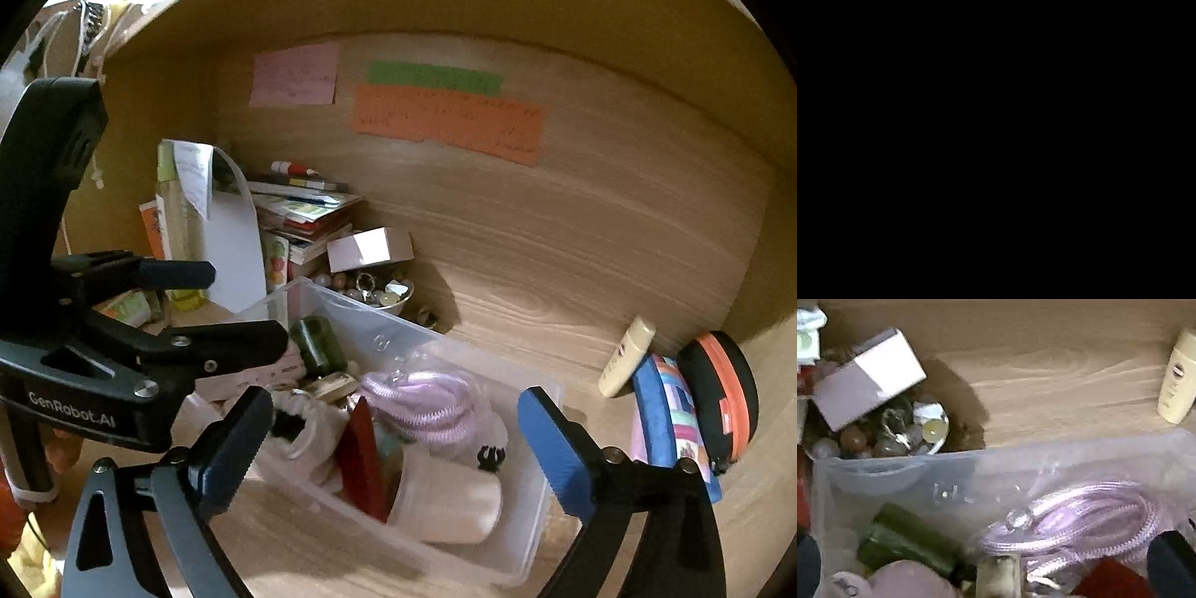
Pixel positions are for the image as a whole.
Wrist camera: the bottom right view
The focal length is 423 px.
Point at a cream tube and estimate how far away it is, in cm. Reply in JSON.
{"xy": [1183, 374], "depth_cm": 39.3}
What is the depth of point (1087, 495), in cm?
26.1
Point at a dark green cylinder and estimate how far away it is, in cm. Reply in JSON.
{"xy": [909, 545], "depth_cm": 21.6}
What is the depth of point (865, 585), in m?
0.170
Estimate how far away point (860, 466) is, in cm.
22.6
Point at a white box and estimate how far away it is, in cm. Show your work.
Position in the image: (875, 377)
Edge pixels: (817, 407), (912, 349)
Apparent span = √((912 - 817)² + (407 - 349)²) = 111 px
Physical span ≈ 7.1 cm
Depth = focal length · physical span / apparent span = 423 · 7.1 / 111 = 27.1 cm
